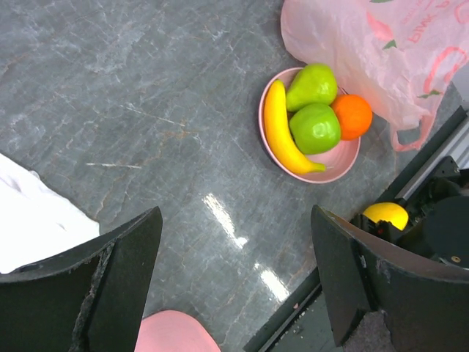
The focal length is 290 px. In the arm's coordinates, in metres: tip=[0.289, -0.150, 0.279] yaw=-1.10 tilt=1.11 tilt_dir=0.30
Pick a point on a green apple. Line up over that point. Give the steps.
Green apple: pixel (315, 127)
Spot straight below the gripper: (175, 228)
Gap right in the picture ~ 0.189 m
Gap up in the picture ~ 0.142 m
Picture right, in the arm's axes = (cos(yaw), sin(yaw)) = (cos(-1.10), sin(-1.10)) = (0.454, -0.891)
Picture up, in the arm's axes = (-sin(yaw), cos(yaw)) = (0.891, 0.454)
Move = gap right * picture right + gap up * picture up = 0.189 * (0.454, -0.891) + 0.142 * (0.891, 0.454) = (0.212, -0.104) m
Goal = tip + move = (0.289, -0.150) + (0.212, -0.104) = (0.501, -0.254) m
Distance to move = sqrt(0.212**2 + (-0.104)**2) = 0.236 m
Already lined up (within 0.02 m)? 0.236 >= 0.02, so no
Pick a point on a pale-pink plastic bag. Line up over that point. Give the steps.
Pale-pink plastic bag: pixel (394, 53)
Spot straight below the gripper: (175, 228)
Gap right in the picture ~ 0.289 m
Gap up in the picture ~ 0.246 m
Picture right, in the arm's axes = (cos(yaw), sin(yaw)) = (cos(-1.10), sin(-1.10)) = (0.454, -0.891)
Picture up, in the arm's axes = (-sin(yaw), cos(yaw)) = (0.891, 0.454)
Move = gap right * picture right + gap up * picture up = 0.289 * (0.454, -0.891) + 0.246 * (0.891, 0.454) = (0.350, -0.146) m
Goal = tip + move = (0.289, -0.150) + (0.350, -0.146) = (0.639, -0.296) m
Distance to move = sqrt(0.350**2 + (-0.146)**2) = 0.379 m
Already lined up (within 0.02 m)? 0.379 >= 0.02, so no
